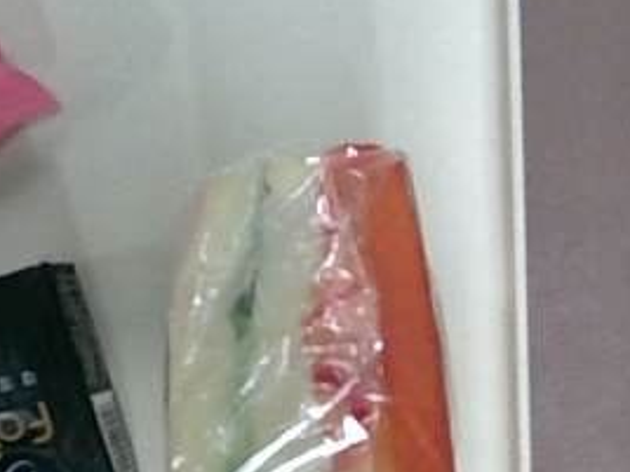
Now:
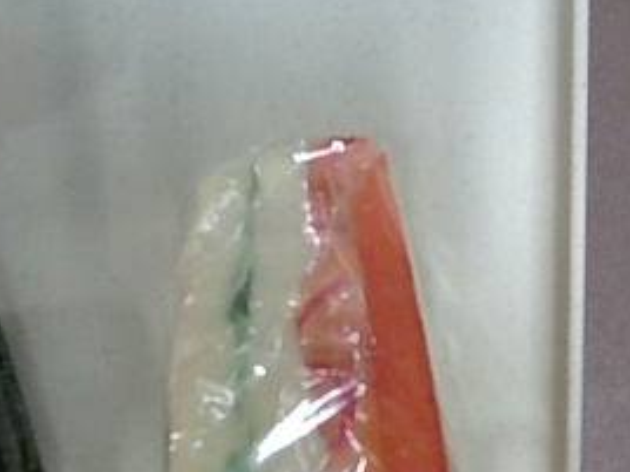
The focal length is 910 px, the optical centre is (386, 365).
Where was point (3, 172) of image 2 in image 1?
[74, 152]
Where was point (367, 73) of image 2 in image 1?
[353, 65]
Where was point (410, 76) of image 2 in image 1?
[386, 66]
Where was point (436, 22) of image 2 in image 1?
[404, 23]
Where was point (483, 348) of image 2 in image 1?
[449, 277]
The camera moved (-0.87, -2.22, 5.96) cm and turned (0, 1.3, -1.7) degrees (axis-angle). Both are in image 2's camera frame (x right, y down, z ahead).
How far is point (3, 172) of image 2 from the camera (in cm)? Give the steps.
Same point in image 1: (74, 152)
Lens distortion: small
Without the rotation = (74, 152) rotated by (0, -1.3, 1.7) degrees = (57, 141)
Parallax in x = 57 − 3 = 54 px
Pixels from centre = 57 − 386 = -329 px
Depth = (focal length × move right − pixels from centre × move ahead) ÷ parallax = (910 × (-0.87) − (-329) × 5.96) ÷ 54 = (-791.7 − (-1960.84)) ÷ 54 = 1169.14 ÷ 54 = 21.7 cm
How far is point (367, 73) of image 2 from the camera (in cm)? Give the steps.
Same point in image 1: (353, 65)
Lens distortion: small
Without the rotation = (353, 65) rotated by (0, -1.3, 1.7) degrees = (341, 64)
Parallax in x = 341 − 367 = -26 px
Pixels from centre = 341 − 386 = -45 px
Depth = (focal length × move right − pixels from centre × move ahead) ÷ parallax = (910 × (-0.87) − (-45) × 5.96) ÷ (-26) = (-791.7 − (-268.2)) ÷ (-26) = -523.5 ÷ (-26) = 20.1 cm
